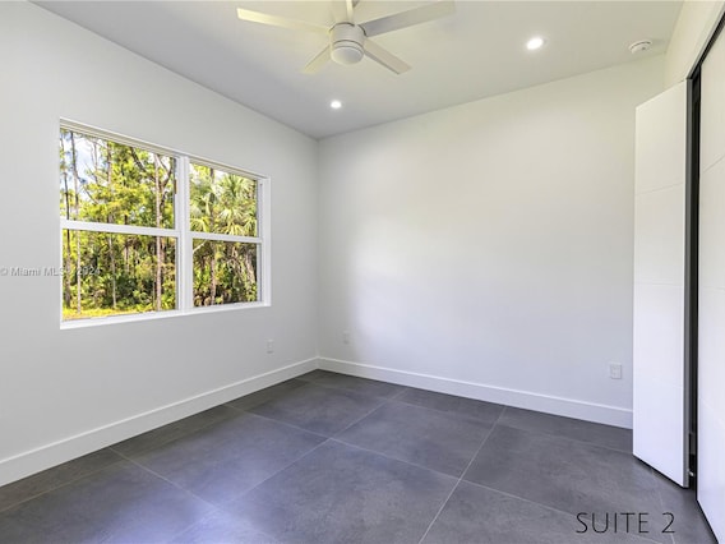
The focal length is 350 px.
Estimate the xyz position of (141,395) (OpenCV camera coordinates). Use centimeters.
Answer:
(-169, 94, 261)

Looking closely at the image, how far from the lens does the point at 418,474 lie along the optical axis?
2.16 meters

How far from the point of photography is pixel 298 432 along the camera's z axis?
8.79 ft

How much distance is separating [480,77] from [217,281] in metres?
2.98

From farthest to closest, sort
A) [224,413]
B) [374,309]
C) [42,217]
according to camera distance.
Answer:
[374,309] → [224,413] → [42,217]

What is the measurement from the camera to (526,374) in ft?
10.6

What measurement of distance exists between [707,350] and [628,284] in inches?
43.4

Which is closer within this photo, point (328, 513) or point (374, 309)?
point (328, 513)

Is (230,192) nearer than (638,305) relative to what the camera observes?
No

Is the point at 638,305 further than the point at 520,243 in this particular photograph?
No

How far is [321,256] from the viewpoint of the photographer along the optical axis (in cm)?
445

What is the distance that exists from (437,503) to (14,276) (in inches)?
108

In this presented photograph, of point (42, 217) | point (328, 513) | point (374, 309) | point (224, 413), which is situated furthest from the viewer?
point (374, 309)

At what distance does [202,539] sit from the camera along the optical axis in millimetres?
1581

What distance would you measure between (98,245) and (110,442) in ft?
4.59

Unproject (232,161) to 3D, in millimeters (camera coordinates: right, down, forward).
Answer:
(-1263, -1072, 3360)

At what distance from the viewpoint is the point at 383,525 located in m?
1.71

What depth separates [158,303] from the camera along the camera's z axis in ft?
9.44

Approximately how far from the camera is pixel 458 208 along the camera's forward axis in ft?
11.5

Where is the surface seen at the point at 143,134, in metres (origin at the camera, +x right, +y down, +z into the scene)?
(-1.69, -1.06, 2.64)

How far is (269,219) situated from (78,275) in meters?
1.85

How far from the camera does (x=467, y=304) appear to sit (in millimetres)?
3476

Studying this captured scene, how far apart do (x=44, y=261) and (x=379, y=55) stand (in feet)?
8.11
